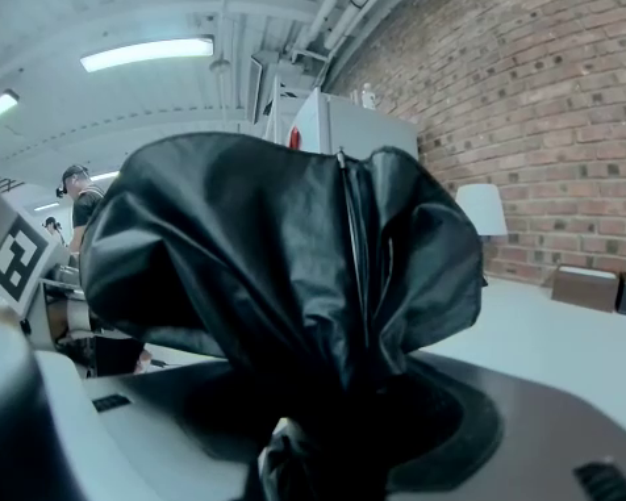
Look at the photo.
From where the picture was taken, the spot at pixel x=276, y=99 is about 109.5 centimetres away.
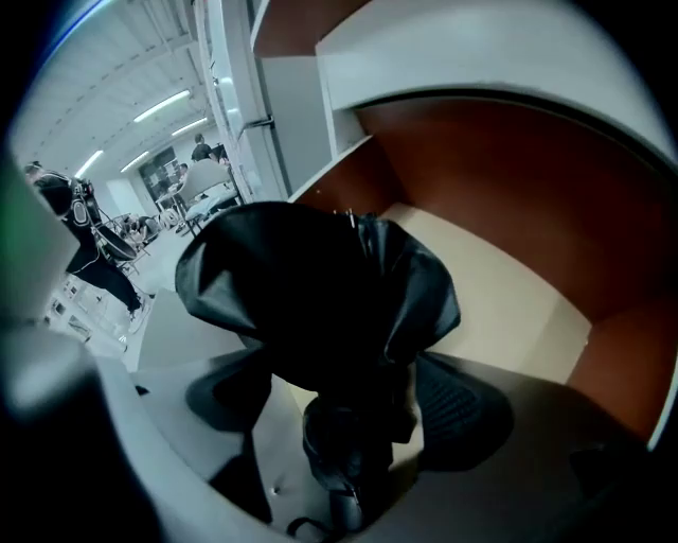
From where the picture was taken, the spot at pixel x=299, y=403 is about 15.2 centimetres away.
